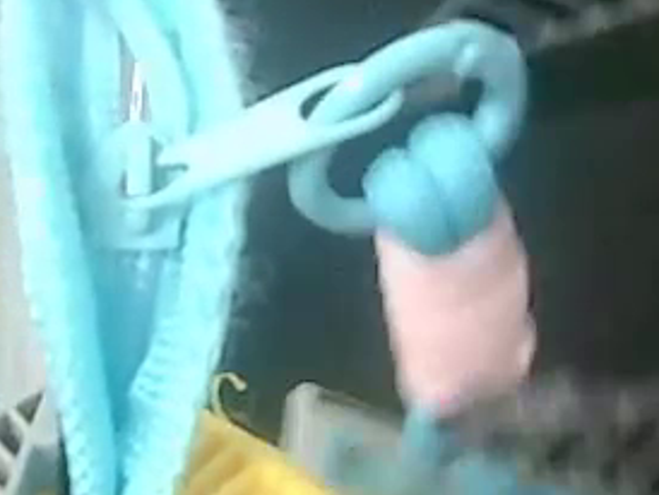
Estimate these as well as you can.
Camera distance of point 234,142 in cm? Digits only.
=> 12.1
Give me the range from the camera to point 183,265. In cm, please. Digits only.
=> 11.8
Can you tell me which is farther away, point 116,438 or point 277,6?
=> point 277,6
what depth is point 104,431 at
In cm, please. Digits only.
=> 11.5
Depth estimate for point 275,46, please. In cm, please. Digits only.
=> 38.6
what's the real distance point 275,46 to point 576,200
In cm, please. Digits only.
=> 12.1
Check whether the distance from the camera to point 576,200 is below 20 cm. (Y/N)
=> N
